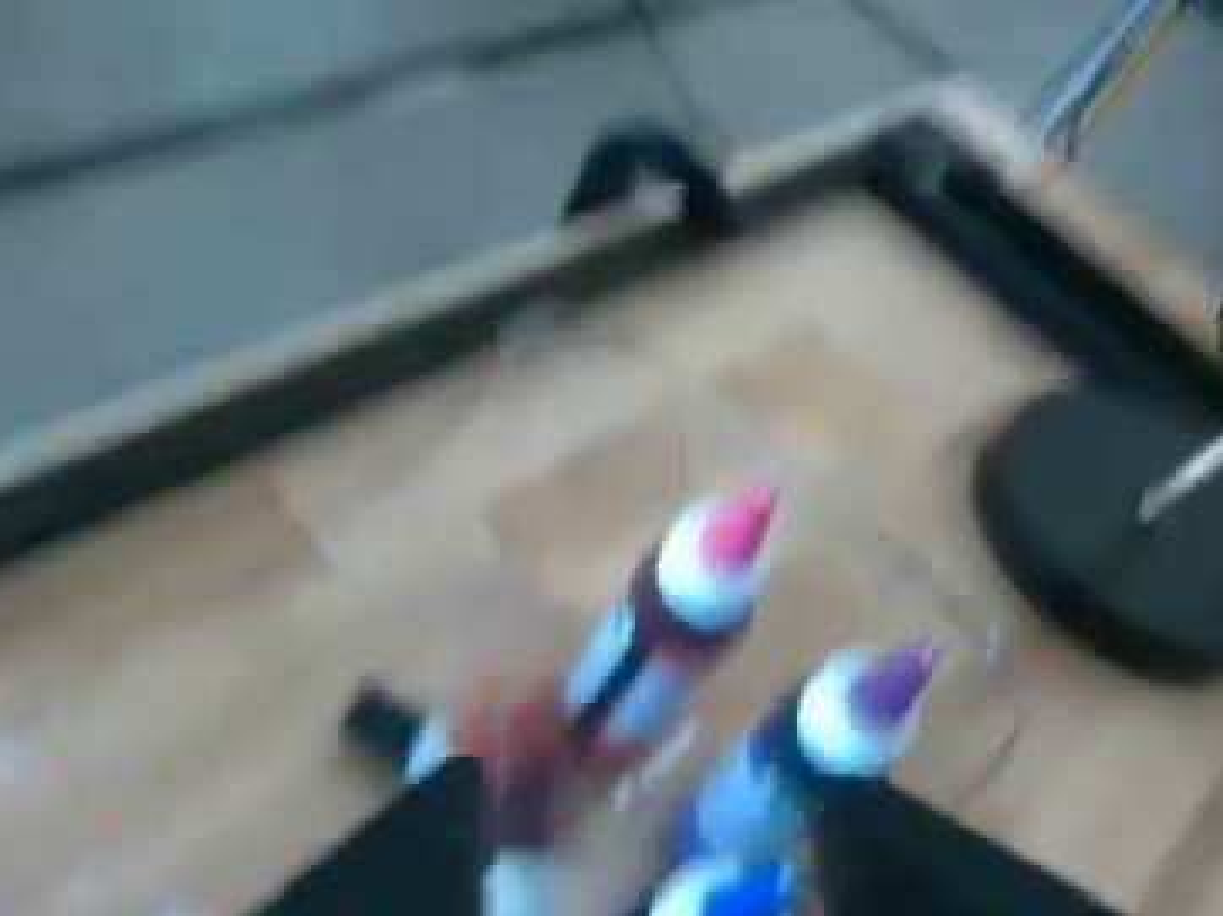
The pink-capped bottle located at 670,630 less wide than 10 mm? (yes/no) No
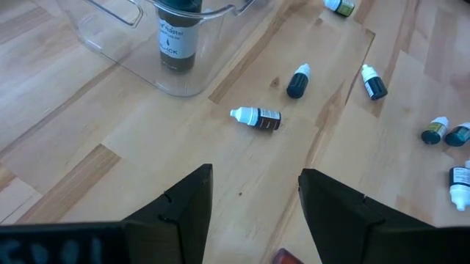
The small white-capped bottle located at 263,118 less wide than 40 mm? (yes/no) Yes
